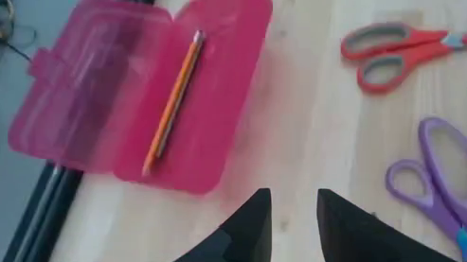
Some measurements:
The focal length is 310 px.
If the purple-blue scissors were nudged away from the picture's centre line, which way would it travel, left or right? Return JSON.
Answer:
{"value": "right"}
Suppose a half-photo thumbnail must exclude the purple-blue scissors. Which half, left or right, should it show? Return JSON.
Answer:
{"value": "left"}
